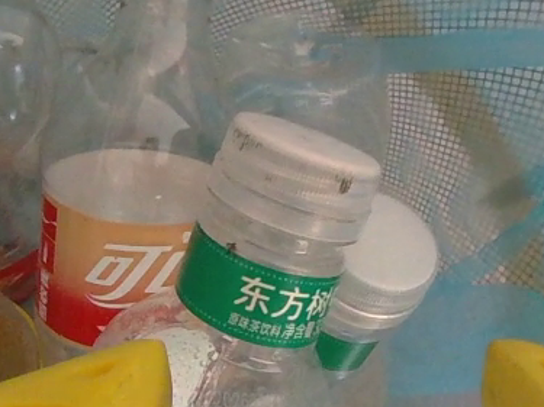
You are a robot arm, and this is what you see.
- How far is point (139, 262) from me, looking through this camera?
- 17 cm
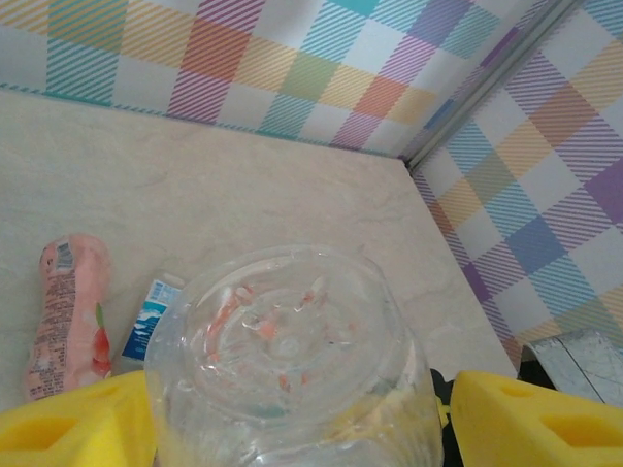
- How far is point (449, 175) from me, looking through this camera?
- 96 cm
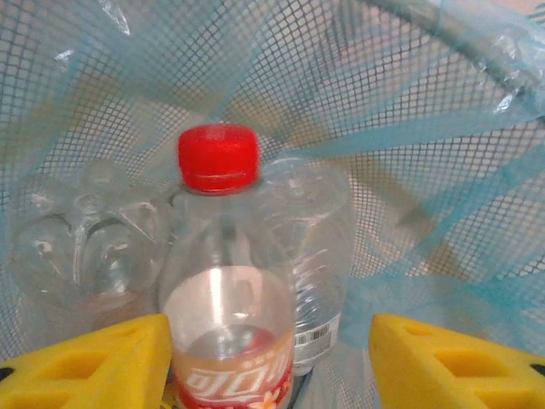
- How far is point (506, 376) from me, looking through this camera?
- 6 cm
